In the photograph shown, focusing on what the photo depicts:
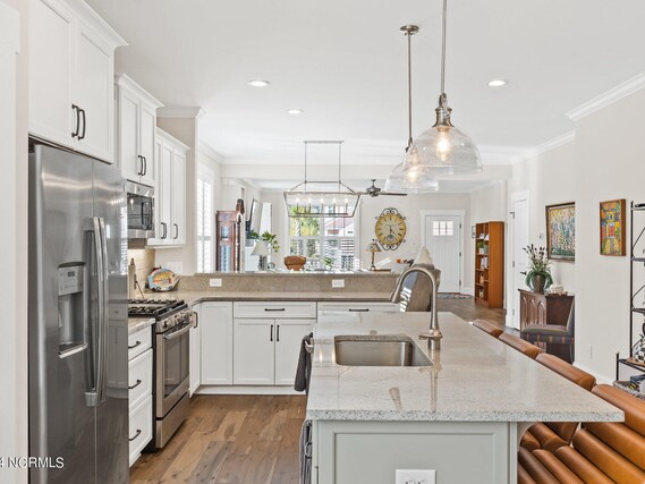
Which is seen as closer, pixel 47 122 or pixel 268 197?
pixel 47 122

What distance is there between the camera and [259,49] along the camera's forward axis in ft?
11.9

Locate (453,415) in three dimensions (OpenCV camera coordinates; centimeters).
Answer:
(36, 47, 147)

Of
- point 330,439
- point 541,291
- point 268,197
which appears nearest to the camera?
point 330,439

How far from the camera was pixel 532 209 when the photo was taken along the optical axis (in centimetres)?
785

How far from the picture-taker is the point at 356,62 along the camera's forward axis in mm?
3897

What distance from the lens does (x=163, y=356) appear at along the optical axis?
347 centimetres

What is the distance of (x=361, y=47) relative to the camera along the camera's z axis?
141 inches

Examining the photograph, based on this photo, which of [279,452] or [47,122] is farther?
[279,452]

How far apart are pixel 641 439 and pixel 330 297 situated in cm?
340

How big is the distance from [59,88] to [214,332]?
8.89ft

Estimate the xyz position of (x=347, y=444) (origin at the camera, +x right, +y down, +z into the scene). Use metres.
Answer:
(0.07, 0.56, 1.51)

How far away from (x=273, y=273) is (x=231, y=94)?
172 centimetres

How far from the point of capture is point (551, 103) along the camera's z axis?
197 inches

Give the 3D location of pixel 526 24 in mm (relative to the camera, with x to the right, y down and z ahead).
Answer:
(1194, -1274, 3171)

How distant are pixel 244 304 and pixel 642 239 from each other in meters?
3.24

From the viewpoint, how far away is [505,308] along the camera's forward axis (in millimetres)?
9835

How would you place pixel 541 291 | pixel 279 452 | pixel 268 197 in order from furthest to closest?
1. pixel 268 197
2. pixel 541 291
3. pixel 279 452

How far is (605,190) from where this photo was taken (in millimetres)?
4755

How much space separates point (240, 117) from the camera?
562cm

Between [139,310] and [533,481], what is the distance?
2.59m

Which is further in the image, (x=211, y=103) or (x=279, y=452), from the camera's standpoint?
(x=211, y=103)

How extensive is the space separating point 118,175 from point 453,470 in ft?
6.56
